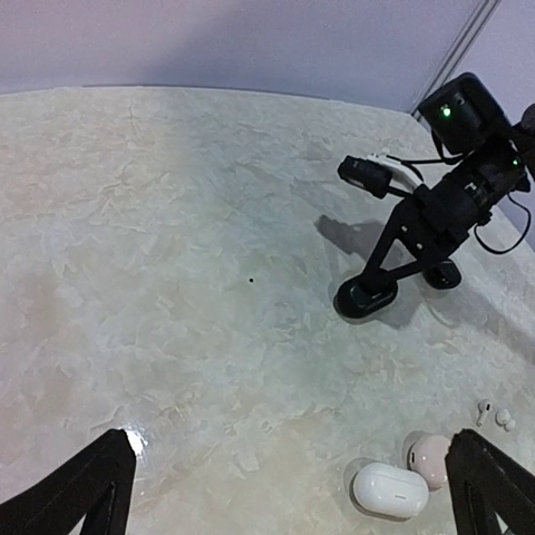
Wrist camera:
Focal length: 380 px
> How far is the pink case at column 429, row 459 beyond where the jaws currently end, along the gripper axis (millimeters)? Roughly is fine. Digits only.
118
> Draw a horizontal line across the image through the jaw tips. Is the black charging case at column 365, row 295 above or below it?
Above
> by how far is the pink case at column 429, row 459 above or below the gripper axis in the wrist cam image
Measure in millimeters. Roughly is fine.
down by 178
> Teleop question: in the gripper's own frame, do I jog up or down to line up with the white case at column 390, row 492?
down
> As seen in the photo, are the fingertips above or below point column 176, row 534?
Above
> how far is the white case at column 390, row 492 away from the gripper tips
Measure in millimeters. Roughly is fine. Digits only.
203
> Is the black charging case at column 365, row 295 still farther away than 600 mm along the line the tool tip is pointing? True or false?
False
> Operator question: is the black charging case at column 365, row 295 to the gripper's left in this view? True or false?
False
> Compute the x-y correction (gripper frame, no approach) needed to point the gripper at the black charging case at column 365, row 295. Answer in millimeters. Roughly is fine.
right by 71; down by 92
